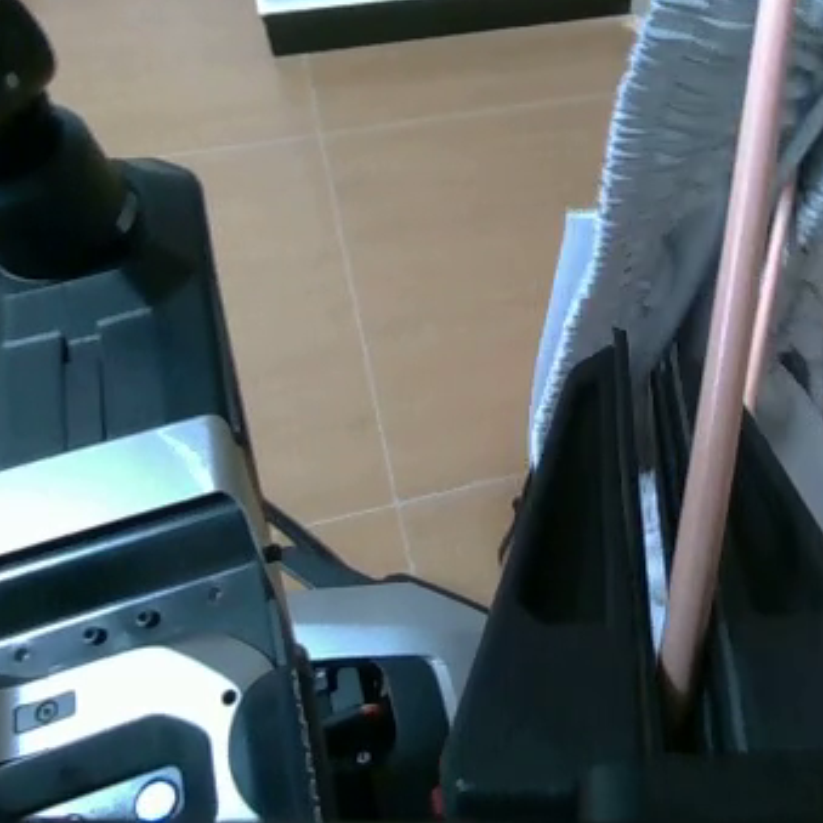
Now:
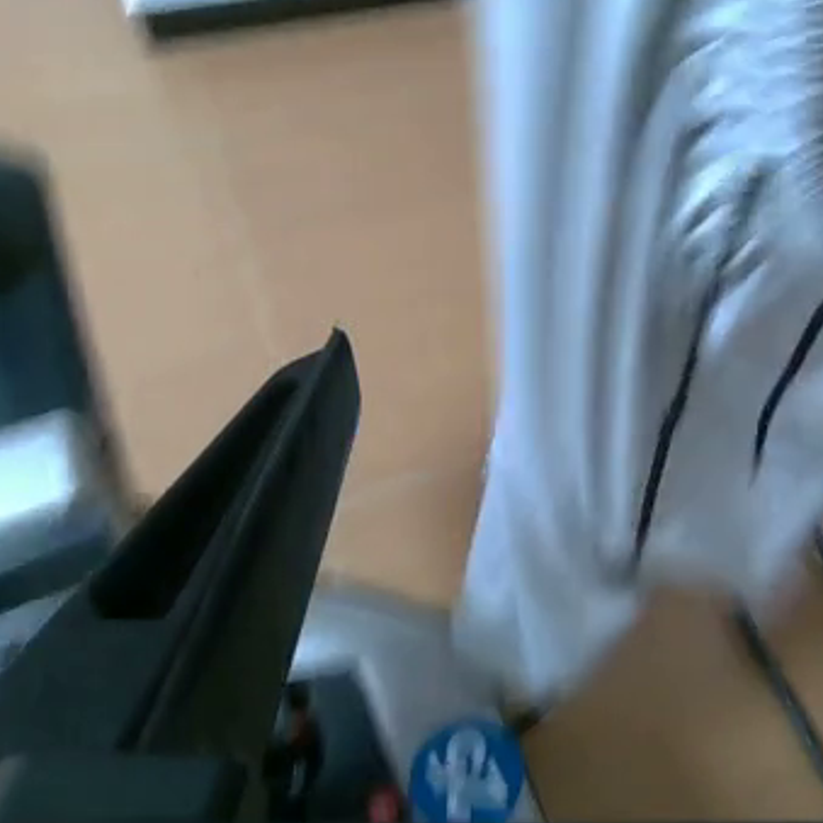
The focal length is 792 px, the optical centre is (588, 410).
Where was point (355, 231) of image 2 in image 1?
[452, 237]
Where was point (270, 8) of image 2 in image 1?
[387, 16]
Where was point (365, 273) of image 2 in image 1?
[459, 277]
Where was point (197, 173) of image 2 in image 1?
[309, 172]
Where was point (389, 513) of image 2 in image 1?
[466, 512]
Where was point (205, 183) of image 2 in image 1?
[315, 181]
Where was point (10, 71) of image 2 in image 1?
[147, 67]
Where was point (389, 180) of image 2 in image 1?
[488, 189]
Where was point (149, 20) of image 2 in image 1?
[274, 23]
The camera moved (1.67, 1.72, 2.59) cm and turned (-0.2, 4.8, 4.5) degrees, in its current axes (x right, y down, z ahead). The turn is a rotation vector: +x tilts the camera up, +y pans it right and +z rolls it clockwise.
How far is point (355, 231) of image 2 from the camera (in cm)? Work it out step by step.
In image 1: (452, 237)
Lens distortion: small
With the camera's turn undone = (452, 237) rotated by (0.2, -4.8, -4.5) degrees = (369, 245)
Disparity in x = 369 - 355 = 14 px
Pixels from centre = 369 - 588 = -219 px
Depth = (focal length * move right - pixels from centre * move ahead) / disparity = (792 * 1.67 - (-219) * 2.59) / 14 = (1322.64 - (-567.21)) / 14 = 1889.85 / 14 = 135.0 cm
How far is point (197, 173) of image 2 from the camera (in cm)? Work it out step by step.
In image 1: (309, 172)
Lens distortion: small
With the camera's turn undone = (309, 172) rotated by (0.2, -4.8, -4.5) degrees = (213, 187)
Disparity in x = 213 - 197 = 16 px
Pixels from centre = 213 - 588 = -375 px
Depth = (focal length * move right - pixels from centre * move ahead) / disparity = (792 * 1.67 - (-375) * 2.59) / 16 = (1322.64 - (-971.25)) / 16 = 2293.89 / 16 = 143.4 cm
